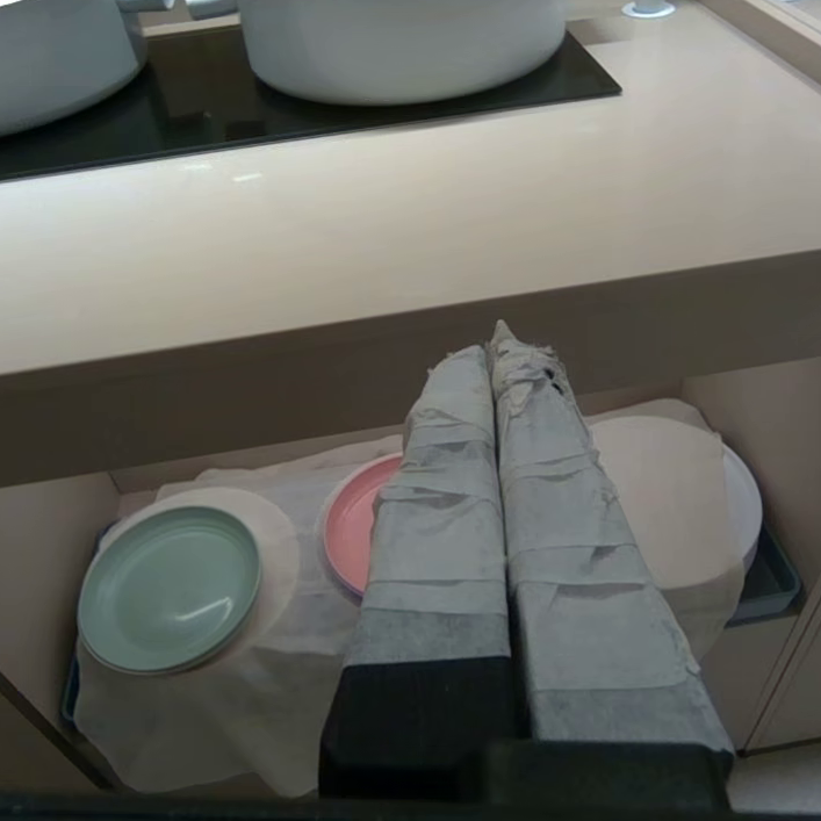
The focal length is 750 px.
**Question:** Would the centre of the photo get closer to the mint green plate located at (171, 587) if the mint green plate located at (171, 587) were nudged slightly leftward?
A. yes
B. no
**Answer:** B. no

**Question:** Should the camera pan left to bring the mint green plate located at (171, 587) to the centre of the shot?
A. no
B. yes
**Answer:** B. yes

